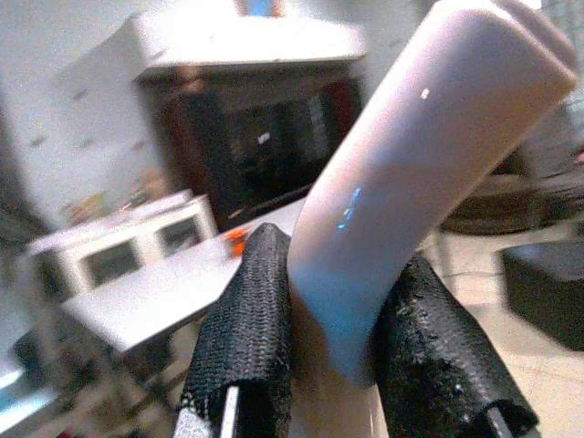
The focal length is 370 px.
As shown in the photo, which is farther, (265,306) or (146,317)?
(146,317)

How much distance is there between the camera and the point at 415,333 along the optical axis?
59 millimetres

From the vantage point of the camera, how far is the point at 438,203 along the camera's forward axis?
62mm

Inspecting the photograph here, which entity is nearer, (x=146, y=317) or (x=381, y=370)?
(x=381, y=370)

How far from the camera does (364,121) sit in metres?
0.067

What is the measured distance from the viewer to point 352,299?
0.067 meters

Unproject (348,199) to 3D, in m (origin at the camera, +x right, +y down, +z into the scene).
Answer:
(0.010, -0.003, 0.064)

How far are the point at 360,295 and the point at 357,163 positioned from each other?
0.023 m

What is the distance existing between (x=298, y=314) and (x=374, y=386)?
0.079 feet

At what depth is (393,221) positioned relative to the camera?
0.204 feet

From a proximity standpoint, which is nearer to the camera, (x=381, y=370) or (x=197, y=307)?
(x=381, y=370)

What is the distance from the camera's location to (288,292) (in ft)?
0.233

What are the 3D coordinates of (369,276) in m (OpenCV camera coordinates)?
(0.014, 0.011, 0.065)

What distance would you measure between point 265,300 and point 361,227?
21mm

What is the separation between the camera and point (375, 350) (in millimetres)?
71

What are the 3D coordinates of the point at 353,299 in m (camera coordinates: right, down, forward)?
(0.011, 0.015, 0.067)

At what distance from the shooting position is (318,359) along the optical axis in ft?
0.243

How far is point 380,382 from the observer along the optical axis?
6.5 cm

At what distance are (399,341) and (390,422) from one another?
1.5 centimetres

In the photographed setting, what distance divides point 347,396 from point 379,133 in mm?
54
